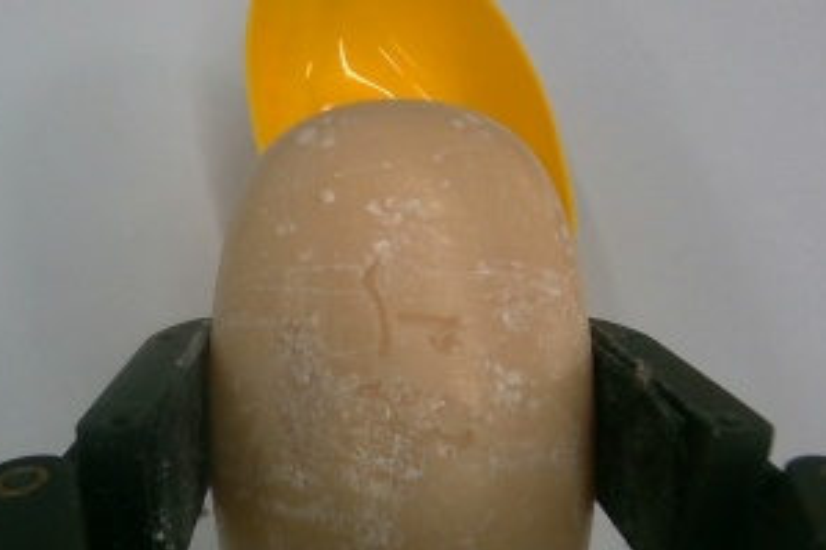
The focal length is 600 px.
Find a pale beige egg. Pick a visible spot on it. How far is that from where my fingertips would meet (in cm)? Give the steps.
Where the fingertips would meet: pixel (391, 366), depth ≈ 11.2 cm
Pale beige egg: pixel (404, 380), depth ≈ 7.4 cm
Forward = object depth - fingertip depth = 7.4 - 11.2 = -3.8 cm
Right of the fingertips ≈ -0.1 cm
Down from the fingertips ≈ -0.1 cm
Straight-line distance = √(forward² + right² + down²) = √((-3.8)² + (-0.1)² + (-0.1)²) = 3.8 cm
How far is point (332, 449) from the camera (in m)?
0.074
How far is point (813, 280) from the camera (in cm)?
20.5
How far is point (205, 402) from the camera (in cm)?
8.9
